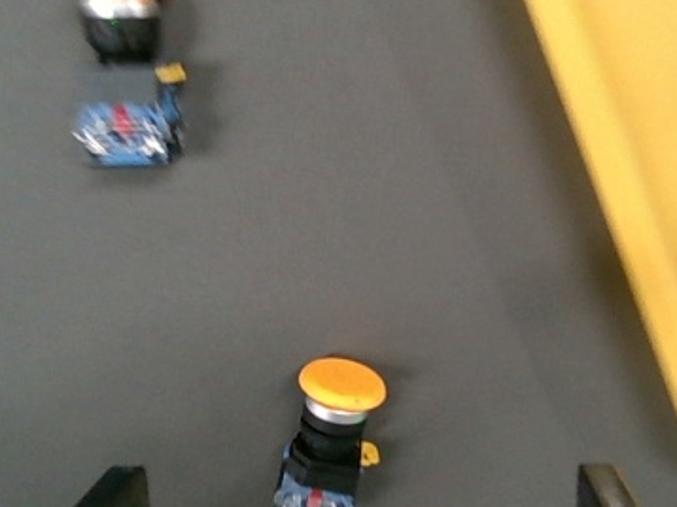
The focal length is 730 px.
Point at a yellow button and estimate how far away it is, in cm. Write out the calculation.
Pixel: (339, 383)
Endpoints: (301, 384), (384, 384)
Span in the image = 384 - 301 = 83 px
Real span ≈ 3.8 cm
Depth = focal length × real span / span in the image = 730 × 3.8 / 83 = 33.4 cm
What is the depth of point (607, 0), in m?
0.307
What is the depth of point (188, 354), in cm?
33.8
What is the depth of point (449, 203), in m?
0.328
